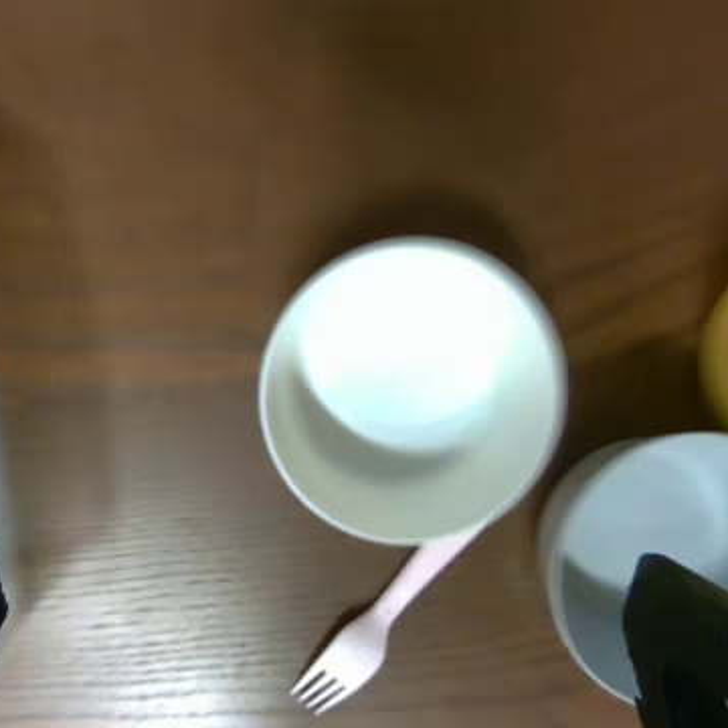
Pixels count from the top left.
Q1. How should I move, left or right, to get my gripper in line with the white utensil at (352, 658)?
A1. Right

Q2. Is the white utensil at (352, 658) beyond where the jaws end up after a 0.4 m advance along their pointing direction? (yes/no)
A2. No

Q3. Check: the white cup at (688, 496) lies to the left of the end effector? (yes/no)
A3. No

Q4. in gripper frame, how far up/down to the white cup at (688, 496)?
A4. Down by 4.7 in

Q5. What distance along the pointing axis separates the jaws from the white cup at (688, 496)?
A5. Approx. 7.5 in

